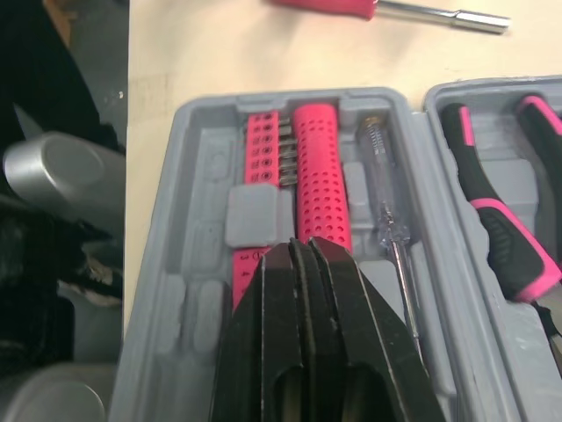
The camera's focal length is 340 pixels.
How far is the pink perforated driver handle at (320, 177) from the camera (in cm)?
15.5
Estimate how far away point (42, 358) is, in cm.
29.6
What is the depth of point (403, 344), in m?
0.060
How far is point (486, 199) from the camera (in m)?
0.142
